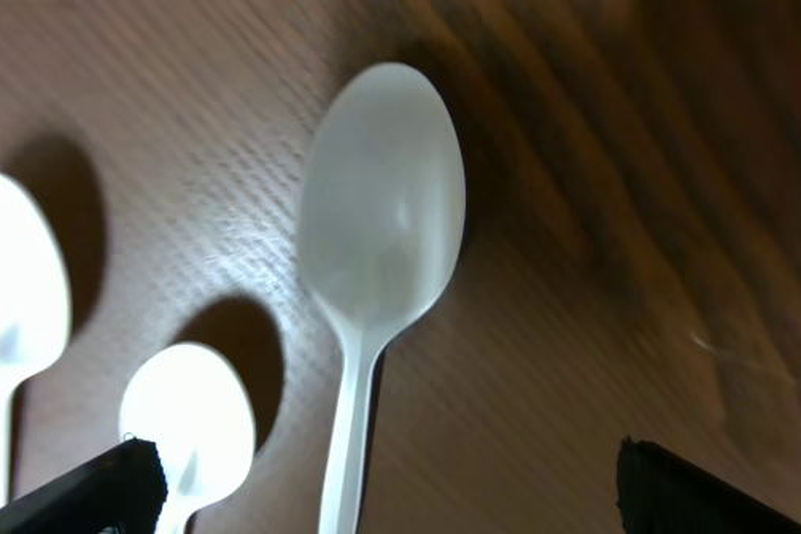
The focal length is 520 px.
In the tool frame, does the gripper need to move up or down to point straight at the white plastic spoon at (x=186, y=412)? Down.
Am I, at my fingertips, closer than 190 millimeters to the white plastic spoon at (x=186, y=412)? Yes.
